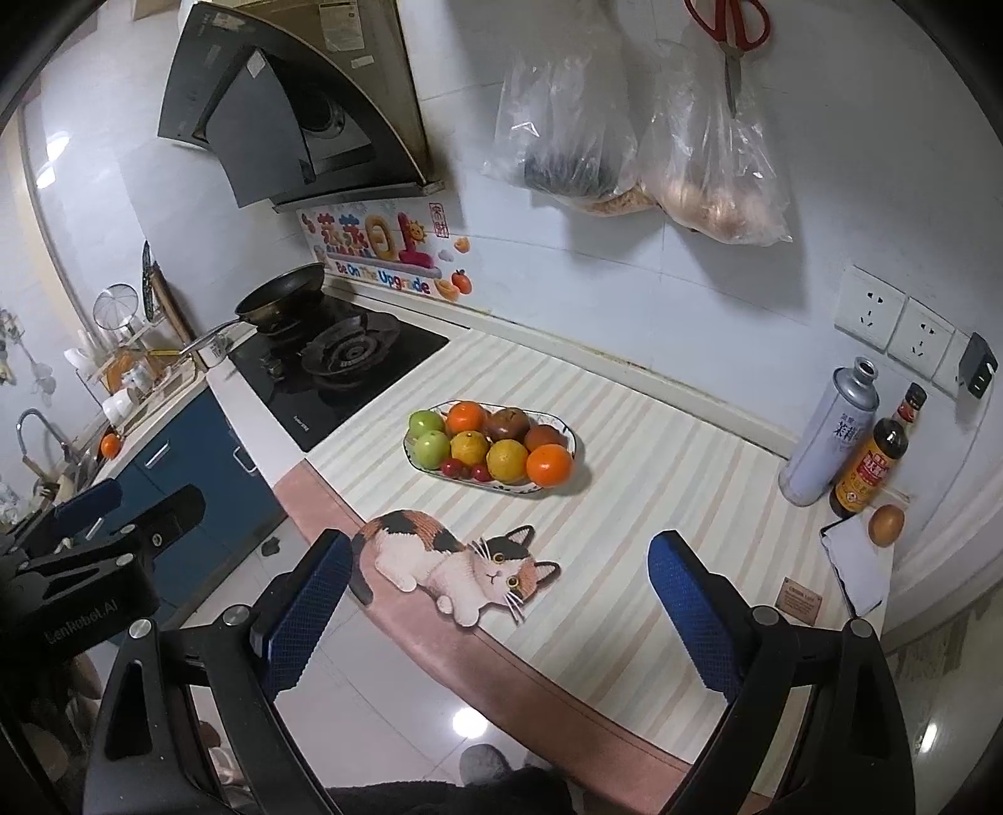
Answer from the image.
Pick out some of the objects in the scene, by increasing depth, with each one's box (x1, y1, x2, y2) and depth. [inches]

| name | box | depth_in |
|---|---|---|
| clear plastic bag | [639, 24, 792, 246] | 10.9 |
| orange fruit | [525, 444, 573, 488] | 19.7 |
| cat-shaped mat | [350, 510, 560, 628] | 20.4 |
| orange fruit | [486, 439, 528, 483] | 20.8 |
| fruit plate | [403, 400, 576, 495] | 21.7 |
| orange fruit | [450, 431, 490, 467] | 22.1 |
| green apple | [412, 431, 450, 470] | 22.2 |
| orange fruit | [446, 401, 486, 436] | 24.0 |
| green apple | [408, 410, 444, 439] | 24.0 |
| black gas stove | [229, 295, 448, 451] | 31.9 |
| black frying pan | [179, 263, 325, 355] | 35.0 |

